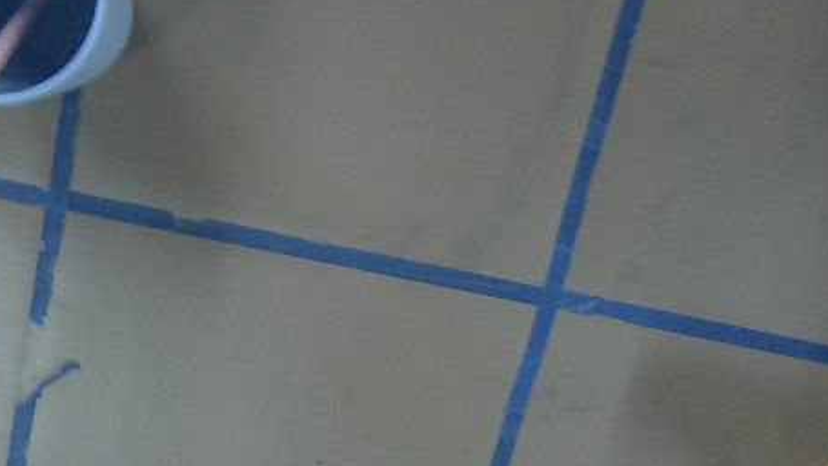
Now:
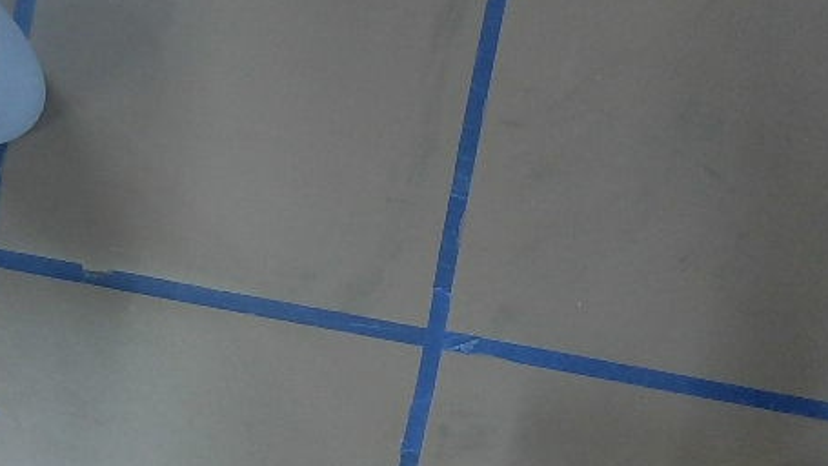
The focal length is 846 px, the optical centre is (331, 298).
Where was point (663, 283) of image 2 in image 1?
[799, 246]
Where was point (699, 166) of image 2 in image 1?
out of view
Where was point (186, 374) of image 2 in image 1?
[284, 330]
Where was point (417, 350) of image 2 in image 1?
[531, 309]
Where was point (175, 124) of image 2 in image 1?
[277, 54]
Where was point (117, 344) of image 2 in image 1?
[210, 298]
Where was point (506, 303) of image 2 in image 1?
[631, 263]
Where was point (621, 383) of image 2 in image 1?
[741, 348]
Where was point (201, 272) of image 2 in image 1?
[302, 222]
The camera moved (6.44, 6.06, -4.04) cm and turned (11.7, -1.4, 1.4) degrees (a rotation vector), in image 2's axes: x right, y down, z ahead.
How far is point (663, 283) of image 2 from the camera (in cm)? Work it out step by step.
In image 1: (799, 246)
Lens distortion: small
Without the rotation = (799, 246) rotated by (-11.7, 1.4, -1.4) degrees = (831, 408)
Parallax in x = 831 - 663 = 168 px
Pixels from centre = 831 - 331 = 500 px
Depth = (focal length * move right - pixels from centre * move ahead) / parallax = (846 * 6.44 - 500 * (-4.04)) / 168 = (5448.24 - (-2020)) / 168 = 7468.24 / 168 = 44.5 cm
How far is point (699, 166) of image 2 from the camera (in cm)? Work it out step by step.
In image 1: out of view, so can't triangulate
Estimated depth: about 44.3 cm
